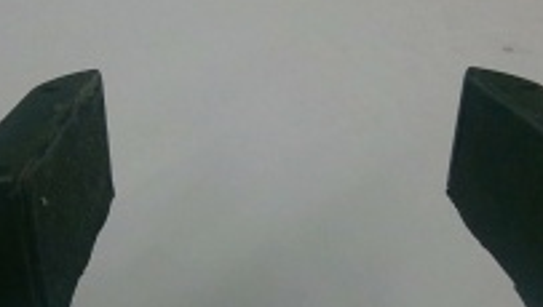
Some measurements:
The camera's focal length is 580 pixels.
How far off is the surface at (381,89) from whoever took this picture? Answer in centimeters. About 21.5 cm.
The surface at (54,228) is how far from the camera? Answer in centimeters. About 7.9 cm.
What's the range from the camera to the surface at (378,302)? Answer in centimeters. About 16.5 cm.
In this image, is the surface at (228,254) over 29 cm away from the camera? No.
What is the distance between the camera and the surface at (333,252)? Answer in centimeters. About 17.4 cm.
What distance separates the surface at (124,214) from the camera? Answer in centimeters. About 17.8 cm.
